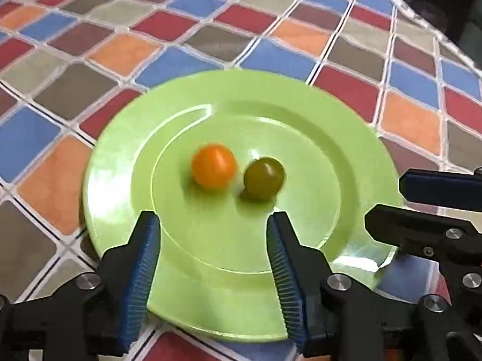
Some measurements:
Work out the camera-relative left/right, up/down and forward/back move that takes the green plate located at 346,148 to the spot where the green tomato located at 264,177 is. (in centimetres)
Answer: left: 7.1 centimeters, down: 1.7 centimeters and back: 3.3 centimeters
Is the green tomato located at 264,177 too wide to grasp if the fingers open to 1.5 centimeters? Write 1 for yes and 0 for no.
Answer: 1
